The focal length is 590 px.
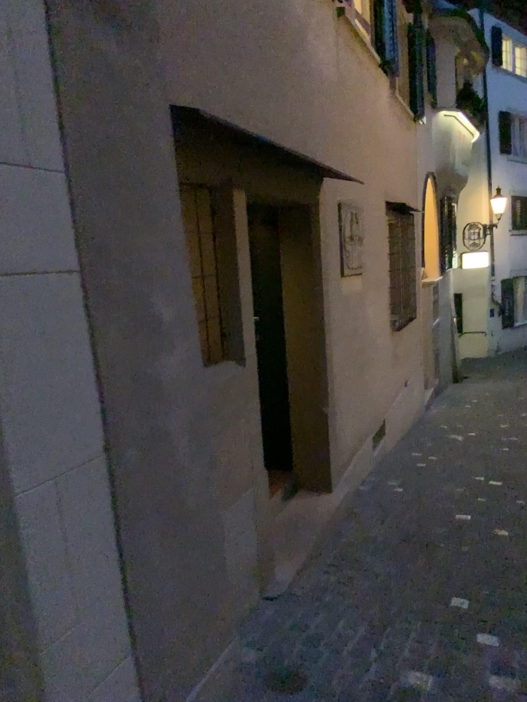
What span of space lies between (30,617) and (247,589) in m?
1.02

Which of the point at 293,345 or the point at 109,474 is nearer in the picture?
the point at 109,474

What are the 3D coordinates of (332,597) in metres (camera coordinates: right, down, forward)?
(0.36, 1.32, 3.04)

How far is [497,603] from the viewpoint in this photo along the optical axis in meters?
2.98

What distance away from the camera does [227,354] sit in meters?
2.85

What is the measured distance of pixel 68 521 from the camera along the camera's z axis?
1.19m

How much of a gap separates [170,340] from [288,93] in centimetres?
264

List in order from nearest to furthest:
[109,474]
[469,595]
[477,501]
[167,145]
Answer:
[109,474] < [167,145] < [469,595] < [477,501]

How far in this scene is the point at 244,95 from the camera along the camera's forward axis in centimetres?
299

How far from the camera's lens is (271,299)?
4.34m

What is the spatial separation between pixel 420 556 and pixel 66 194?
315 cm

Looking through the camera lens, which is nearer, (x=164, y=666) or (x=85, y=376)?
(x=85, y=376)

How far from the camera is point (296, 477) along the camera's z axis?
4383 mm

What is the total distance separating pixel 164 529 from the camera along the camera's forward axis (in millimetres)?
1481

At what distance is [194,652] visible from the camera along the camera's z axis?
1597 mm

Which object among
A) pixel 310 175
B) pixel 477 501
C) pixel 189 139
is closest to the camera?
pixel 189 139

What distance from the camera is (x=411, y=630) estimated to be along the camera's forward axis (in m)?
2.72

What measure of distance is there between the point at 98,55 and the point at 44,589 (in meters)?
1.15

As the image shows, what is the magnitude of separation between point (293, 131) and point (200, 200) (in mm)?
1241

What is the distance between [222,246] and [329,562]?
198 cm

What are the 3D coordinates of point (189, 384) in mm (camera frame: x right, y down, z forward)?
(-202, 113, 1623)

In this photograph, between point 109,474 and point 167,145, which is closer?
point 109,474

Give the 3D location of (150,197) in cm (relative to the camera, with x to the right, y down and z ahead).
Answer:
(-28, -37, 150)
